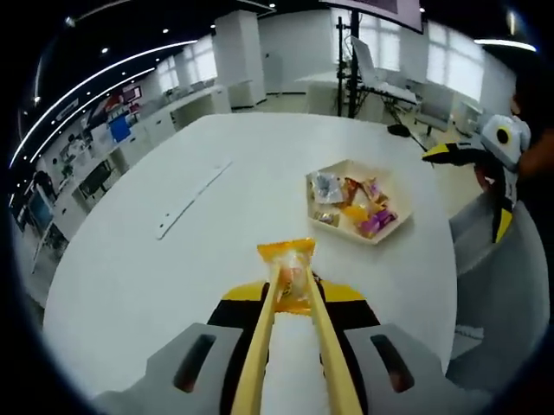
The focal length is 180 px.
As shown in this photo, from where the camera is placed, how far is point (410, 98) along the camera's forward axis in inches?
22.62

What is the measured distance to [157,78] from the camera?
3.664m

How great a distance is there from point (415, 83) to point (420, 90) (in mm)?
192

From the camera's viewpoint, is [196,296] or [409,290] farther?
[196,296]

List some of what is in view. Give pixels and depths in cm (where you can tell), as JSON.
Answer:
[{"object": "thin pale strip", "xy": [190, 201], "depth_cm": 39.8}, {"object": "orange-wrapped snack", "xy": [291, 266], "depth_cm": 13.0}, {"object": "beige hexagonal tray", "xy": [397, 210], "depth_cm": 31.1}, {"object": "white table", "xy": [130, 277]}]

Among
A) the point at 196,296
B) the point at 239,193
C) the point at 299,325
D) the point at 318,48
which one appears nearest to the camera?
the point at 299,325

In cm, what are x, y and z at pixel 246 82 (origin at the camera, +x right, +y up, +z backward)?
(-96.8, 267.2, -326.8)

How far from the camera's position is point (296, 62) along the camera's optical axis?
3494 millimetres

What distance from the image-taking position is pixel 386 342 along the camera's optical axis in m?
0.047

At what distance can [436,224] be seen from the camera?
282 millimetres

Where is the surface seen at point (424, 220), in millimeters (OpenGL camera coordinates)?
(268, -32, -294)

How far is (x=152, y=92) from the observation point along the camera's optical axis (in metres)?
3.764

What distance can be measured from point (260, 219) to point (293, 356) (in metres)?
0.244

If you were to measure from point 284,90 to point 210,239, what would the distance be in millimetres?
4930

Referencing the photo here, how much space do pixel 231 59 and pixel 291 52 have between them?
1.455m

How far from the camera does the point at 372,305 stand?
207mm

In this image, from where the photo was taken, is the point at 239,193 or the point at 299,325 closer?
the point at 299,325

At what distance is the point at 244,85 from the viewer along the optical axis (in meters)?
3.425
